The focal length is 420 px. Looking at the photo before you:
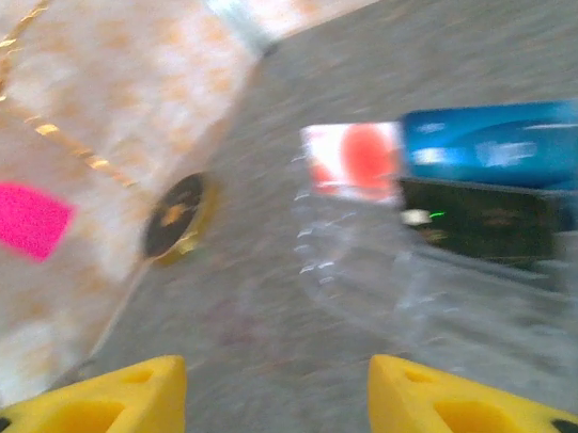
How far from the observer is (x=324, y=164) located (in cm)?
32.6

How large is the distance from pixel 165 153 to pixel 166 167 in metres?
0.026

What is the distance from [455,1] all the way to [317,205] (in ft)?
0.934

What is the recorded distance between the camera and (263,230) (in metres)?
0.484

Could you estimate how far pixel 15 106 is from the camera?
22.87 inches

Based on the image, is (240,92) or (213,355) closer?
(213,355)

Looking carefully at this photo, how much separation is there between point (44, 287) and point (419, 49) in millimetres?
623

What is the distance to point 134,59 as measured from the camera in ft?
2.239

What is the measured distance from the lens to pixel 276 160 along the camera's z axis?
0.551 metres

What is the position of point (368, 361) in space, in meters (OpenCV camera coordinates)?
(0.059, 0.108, 0.311)

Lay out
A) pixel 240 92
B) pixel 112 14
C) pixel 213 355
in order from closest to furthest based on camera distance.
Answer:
pixel 213 355 < pixel 112 14 < pixel 240 92

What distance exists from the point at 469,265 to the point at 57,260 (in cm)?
61.1

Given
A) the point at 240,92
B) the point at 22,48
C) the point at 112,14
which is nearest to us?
the point at 22,48

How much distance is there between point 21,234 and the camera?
49.2 centimetres

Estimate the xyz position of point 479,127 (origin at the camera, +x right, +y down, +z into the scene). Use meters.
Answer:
(0.094, -0.044, 0.209)

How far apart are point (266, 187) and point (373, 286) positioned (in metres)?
0.232

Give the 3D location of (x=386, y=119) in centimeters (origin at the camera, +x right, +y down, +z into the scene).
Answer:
(10.3, -10.3, 44.7)

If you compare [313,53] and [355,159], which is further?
[313,53]

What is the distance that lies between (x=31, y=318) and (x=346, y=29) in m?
0.645

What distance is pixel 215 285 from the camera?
1.611 ft

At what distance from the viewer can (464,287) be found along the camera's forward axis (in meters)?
0.293

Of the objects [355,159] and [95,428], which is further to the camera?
[355,159]

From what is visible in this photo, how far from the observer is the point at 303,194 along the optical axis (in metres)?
0.471
